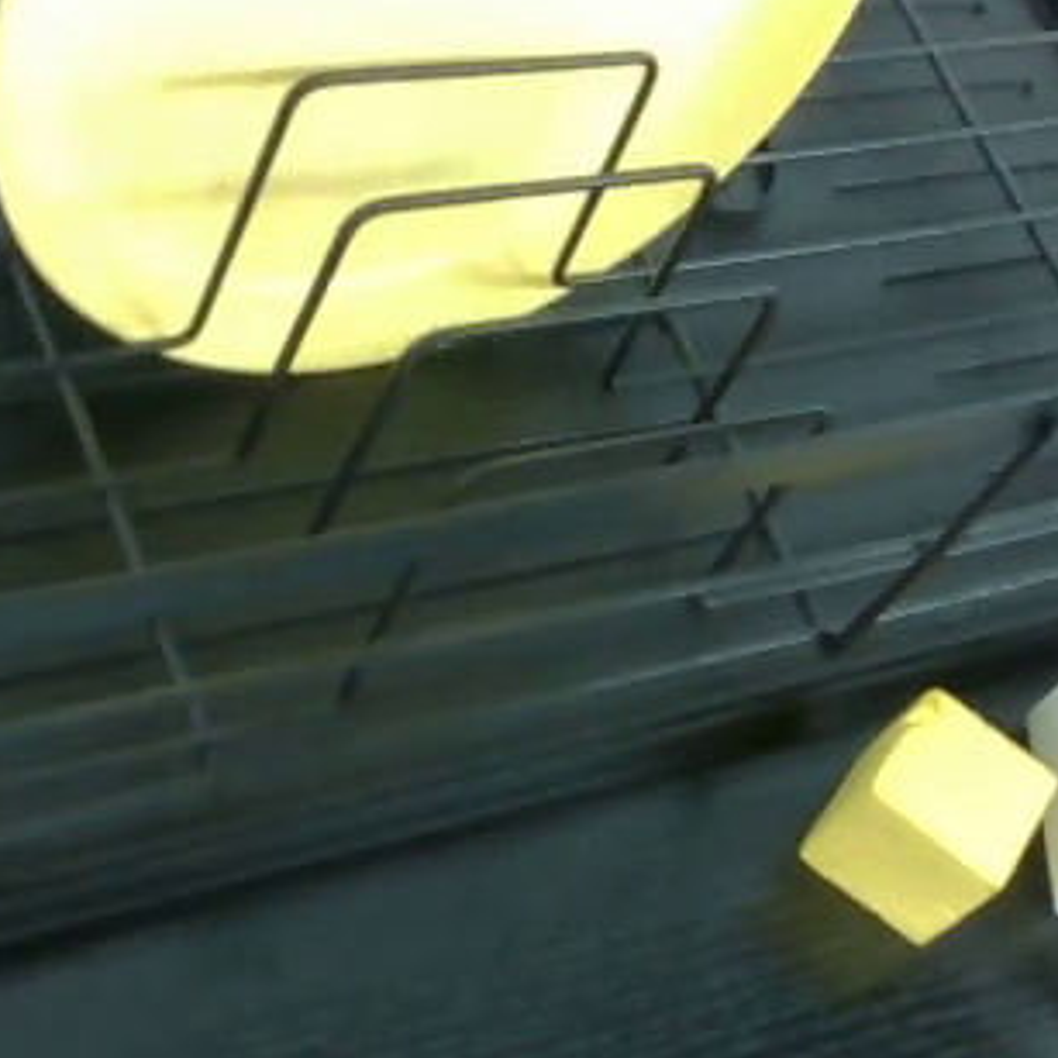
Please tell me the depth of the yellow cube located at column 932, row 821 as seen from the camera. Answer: 46.6 cm from the camera.
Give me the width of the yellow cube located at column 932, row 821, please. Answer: Close to 4.1 cm.
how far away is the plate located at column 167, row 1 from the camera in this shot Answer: The plate located at column 167, row 1 sits about 39.8 cm away.
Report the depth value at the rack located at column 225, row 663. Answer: Depth: 43.8 cm.
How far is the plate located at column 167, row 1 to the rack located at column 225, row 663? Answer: Somewhere around 13.1 cm.
